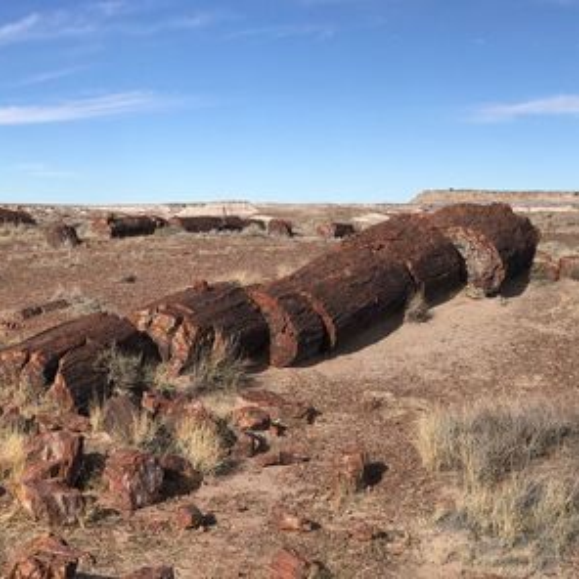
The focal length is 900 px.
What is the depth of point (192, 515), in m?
7.309
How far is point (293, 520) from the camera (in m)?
7.342
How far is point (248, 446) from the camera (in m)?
9.102
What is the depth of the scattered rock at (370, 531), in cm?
723.0
